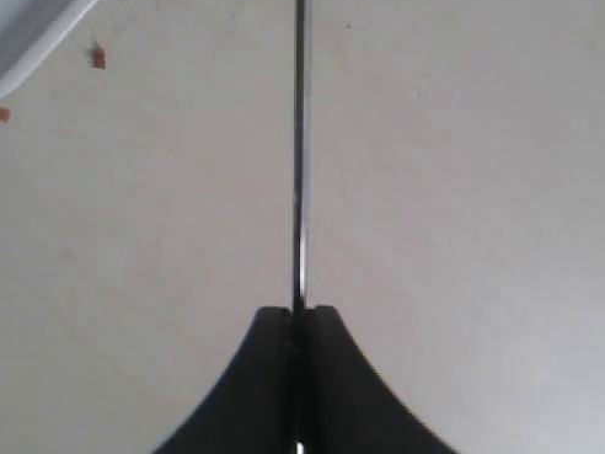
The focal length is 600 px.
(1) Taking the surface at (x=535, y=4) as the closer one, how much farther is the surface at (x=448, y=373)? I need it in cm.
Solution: 5.4 cm
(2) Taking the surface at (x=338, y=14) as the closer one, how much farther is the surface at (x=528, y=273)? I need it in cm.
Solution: 4.8 cm
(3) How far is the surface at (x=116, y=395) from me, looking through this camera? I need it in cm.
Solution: 29.4 cm
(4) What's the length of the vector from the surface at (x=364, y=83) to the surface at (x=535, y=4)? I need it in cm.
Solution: 7.9 cm
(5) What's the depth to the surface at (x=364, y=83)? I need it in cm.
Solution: 25.8 cm
